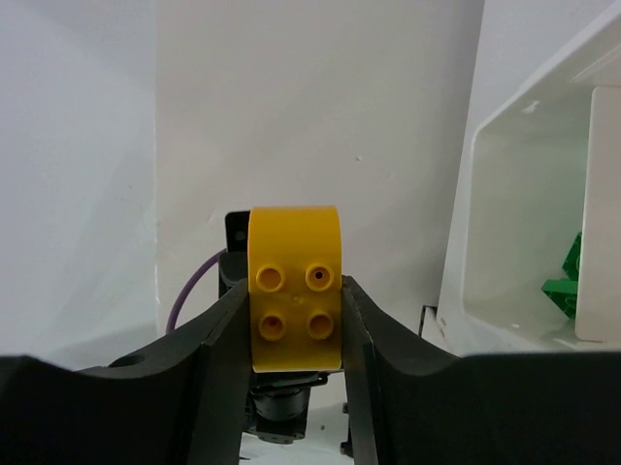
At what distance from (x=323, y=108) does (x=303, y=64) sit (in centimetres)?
8.4

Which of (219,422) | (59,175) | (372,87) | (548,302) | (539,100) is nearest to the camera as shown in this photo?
(219,422)

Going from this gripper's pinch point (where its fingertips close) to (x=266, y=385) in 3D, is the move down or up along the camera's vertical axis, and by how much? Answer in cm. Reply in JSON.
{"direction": "down", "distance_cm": 8.2}

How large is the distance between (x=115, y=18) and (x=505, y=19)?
0.661 metres

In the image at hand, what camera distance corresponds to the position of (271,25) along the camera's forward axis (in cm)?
66.1

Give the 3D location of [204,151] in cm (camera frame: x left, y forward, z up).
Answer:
(20.2, 71.5, 15.7)

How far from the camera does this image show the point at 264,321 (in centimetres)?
13.1

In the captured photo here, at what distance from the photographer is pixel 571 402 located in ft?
0.102

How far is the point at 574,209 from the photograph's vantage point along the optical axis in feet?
0.902

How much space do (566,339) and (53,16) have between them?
92.5 centimetres

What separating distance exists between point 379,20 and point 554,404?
73.2 cm

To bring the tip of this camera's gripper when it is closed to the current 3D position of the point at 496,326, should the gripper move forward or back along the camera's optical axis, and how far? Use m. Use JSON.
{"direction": "forward", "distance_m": 0.075}

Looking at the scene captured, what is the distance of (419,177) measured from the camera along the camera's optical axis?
27.77 inches

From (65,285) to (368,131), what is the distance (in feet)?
2.391

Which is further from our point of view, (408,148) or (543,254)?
(408,148)

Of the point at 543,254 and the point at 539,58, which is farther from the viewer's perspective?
the point at 539,58

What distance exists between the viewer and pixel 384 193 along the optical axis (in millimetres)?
716

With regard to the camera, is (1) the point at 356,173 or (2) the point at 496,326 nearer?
(2) the point at 496,326

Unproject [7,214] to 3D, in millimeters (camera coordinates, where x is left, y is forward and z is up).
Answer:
(653, 811, 45)

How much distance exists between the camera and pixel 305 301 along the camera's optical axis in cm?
13.1

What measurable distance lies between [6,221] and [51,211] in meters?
0.109

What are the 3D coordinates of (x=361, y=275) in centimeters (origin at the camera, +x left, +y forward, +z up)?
(-9.7, 75.7, -7.9)

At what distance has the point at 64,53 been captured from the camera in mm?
724

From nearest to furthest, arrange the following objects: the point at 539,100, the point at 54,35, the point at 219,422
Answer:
the point at 219,422
the point at 539,100
the point at 54,35

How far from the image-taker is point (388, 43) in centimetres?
65.6

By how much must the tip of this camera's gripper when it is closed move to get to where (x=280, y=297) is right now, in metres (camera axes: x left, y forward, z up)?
(0.006, -0.018, -0.002)

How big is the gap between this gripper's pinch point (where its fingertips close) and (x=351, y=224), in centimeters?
59.1
